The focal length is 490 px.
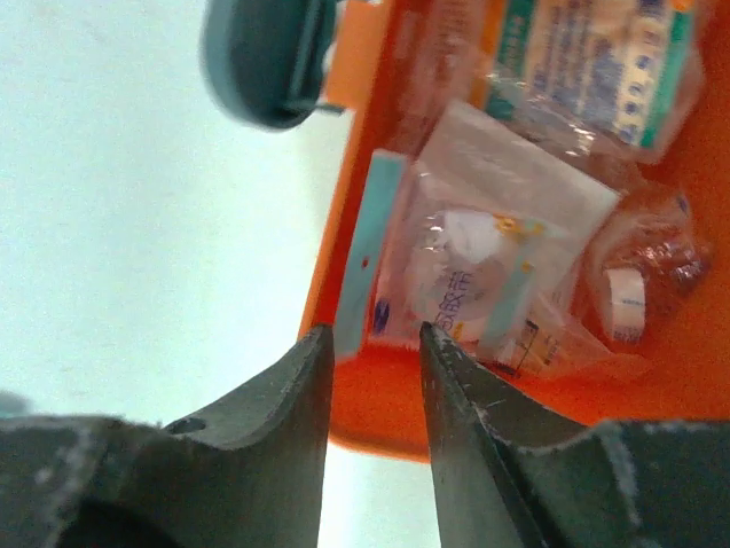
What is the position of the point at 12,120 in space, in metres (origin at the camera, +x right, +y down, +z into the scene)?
(-0.176, -0.076, 0.248)

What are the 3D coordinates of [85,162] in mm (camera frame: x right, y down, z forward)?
(-141, -57, 252)

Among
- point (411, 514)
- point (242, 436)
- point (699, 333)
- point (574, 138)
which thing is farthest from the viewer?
point (411, 514)

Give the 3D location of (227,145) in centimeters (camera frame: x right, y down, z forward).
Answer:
(-7.0, -6.5, 25.2)

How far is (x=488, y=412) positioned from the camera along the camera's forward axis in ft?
0.264

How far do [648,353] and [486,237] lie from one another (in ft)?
0.303

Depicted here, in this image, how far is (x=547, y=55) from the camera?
218 millimetres

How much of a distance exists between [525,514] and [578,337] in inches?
7.19

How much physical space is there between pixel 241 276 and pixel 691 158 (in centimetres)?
22.4

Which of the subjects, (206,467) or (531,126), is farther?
(531,126)

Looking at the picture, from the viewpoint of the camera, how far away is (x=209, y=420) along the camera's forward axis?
78 mm

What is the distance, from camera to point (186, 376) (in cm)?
26.9

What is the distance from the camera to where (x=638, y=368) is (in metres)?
0.220

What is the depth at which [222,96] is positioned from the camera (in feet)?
0.396

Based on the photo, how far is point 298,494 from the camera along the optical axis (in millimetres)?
83

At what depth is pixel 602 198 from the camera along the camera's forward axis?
216mm

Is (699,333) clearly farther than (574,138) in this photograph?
No

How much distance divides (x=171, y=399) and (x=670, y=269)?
0.841 feet

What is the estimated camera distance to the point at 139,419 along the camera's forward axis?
0.893 ft

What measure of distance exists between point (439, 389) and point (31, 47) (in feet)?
0.866

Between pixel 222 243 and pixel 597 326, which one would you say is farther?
pixel 222 243

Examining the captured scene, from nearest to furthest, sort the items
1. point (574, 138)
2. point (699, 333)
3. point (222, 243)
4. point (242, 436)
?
point (242, 436) < point (699, 333) < point (574, 138) < point (222, 243)

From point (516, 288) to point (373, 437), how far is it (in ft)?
0.341
